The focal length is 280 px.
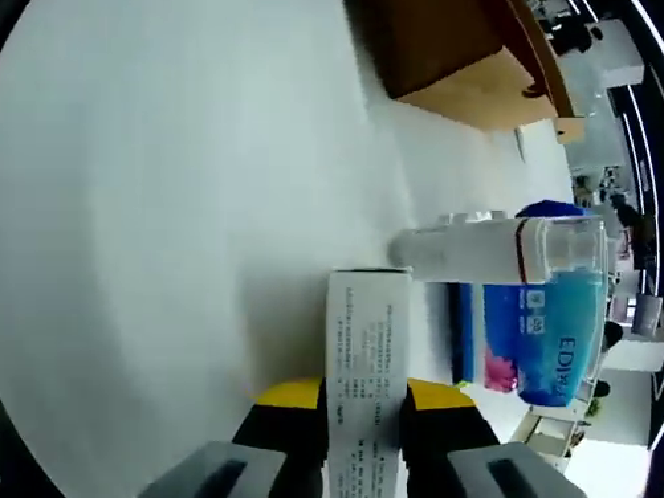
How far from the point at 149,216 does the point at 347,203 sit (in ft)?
0.353

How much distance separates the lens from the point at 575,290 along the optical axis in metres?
0.120

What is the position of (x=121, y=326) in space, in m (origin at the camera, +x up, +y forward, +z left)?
(-0.033, 0.094, 0.094)

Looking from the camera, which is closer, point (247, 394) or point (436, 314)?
point (247, 394)

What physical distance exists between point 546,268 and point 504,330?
90mm

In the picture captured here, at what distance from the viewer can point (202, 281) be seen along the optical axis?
4.59 inches

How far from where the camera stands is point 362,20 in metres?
0.174

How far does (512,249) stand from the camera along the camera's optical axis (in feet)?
0.349

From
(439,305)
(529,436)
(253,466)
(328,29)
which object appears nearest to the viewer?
(253,466)

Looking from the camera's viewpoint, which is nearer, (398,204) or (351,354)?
(351,354)

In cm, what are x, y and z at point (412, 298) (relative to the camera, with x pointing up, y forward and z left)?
(-3.5, 18.6, -5.6)

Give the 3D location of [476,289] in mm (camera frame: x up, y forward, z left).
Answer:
(-30, 187, -107)

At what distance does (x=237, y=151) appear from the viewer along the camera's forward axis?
0.127 meters

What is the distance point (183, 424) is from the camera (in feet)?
0.338

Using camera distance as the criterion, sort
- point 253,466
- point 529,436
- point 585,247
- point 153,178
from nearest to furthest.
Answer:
point 253,466, point 585,247, point 153,178, point 529,436

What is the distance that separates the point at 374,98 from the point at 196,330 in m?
0.181

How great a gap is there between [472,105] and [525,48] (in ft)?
0.461

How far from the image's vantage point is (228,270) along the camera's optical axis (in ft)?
0.405

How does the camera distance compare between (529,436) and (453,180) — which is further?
(529,436)

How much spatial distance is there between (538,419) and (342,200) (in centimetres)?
470.3

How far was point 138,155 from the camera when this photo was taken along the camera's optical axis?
0.100 meters

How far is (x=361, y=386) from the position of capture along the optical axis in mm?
84

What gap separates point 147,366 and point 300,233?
0.102m
